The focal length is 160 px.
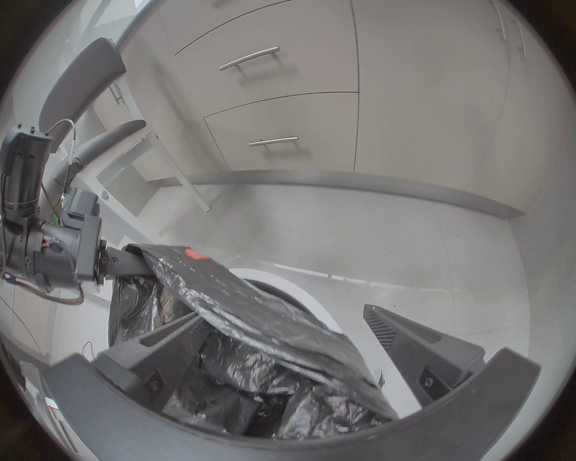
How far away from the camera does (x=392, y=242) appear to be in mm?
396

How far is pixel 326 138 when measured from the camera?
36.9 cm

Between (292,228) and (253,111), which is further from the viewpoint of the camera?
(292,228)

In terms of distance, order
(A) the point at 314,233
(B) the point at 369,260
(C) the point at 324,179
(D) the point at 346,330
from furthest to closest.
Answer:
(C) the point at 324,179
(A) the point at 314,233
(B) the point at 369,260
(D) the point at 346,330

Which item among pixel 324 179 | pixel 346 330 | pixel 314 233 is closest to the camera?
pixel 346 330

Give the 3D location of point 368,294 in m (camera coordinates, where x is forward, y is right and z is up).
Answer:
(0.337, 0.196, -0.155)

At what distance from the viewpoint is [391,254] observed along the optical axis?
378 mm

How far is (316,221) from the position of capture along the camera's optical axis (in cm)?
49.0

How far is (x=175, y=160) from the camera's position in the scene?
1.930 feet

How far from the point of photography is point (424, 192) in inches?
16.87

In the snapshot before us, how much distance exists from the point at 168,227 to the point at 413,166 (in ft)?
3.216

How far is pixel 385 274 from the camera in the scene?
1.155 ft

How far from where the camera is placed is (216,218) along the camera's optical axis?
1.946ft

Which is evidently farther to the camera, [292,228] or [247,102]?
[292,228]

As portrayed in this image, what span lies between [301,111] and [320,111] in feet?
0.161

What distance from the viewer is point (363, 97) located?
0.254m

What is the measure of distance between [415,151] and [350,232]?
28.9cm

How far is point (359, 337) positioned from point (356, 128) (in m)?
0.489

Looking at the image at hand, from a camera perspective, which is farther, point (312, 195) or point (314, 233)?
point (312, 195)

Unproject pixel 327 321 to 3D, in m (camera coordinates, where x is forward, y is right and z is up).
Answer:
(0.122, 0.034, -0.079)

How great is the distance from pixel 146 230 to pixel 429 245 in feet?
4.054

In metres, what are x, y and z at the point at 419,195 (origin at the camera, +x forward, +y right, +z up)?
(0.450, 0.476, 0.125)

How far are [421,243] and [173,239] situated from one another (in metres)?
0.920
